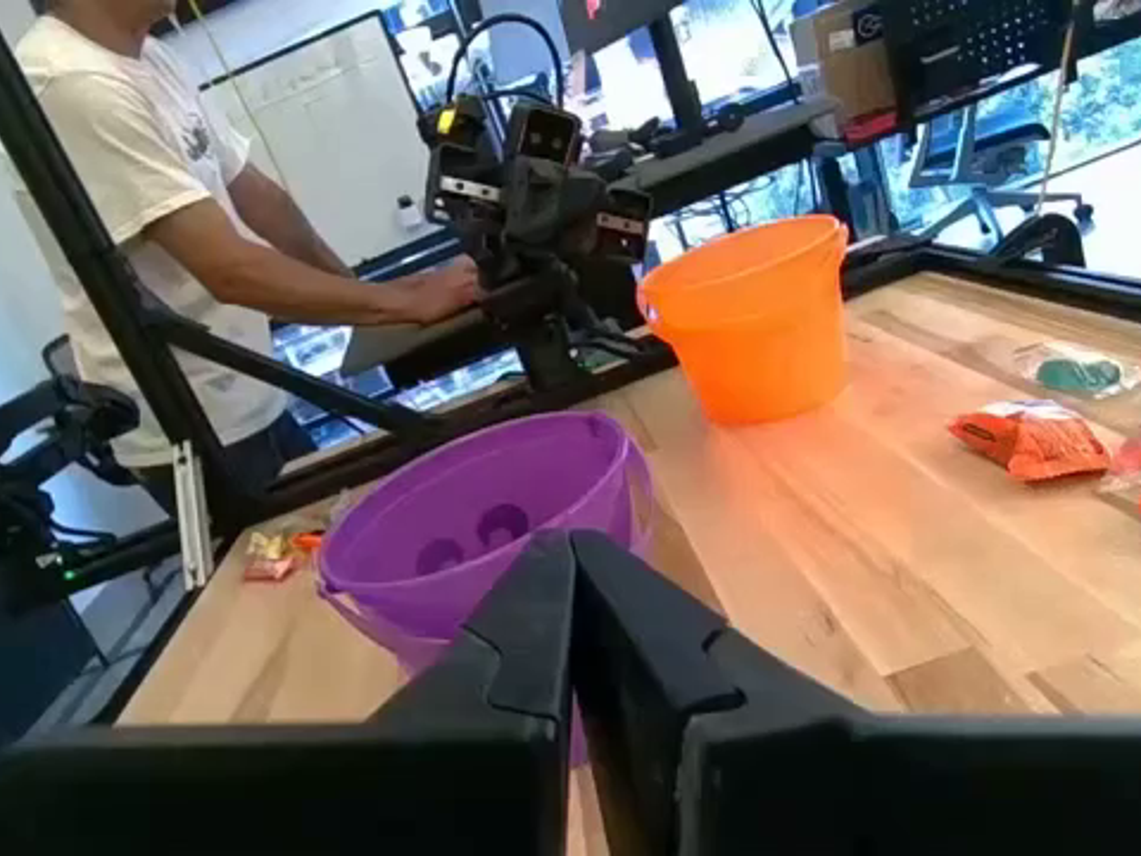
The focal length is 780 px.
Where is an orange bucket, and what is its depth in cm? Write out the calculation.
Pixel: (742, 307)
Edges: (672, 346), (840, 304)
Size in pixels = √((840 − 672)² + (346 − 304)²) = 173 px
Actual size ≈ 11.7 cm
Distance = focal length × actual size / size in pixels = 780 × 11.7 / 173 = 52.8 cm
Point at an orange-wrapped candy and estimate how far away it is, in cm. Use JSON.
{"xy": [1032, 436], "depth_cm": 38.6}
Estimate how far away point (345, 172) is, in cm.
332.0
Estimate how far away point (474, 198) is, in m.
0.559
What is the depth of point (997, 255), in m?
0.639
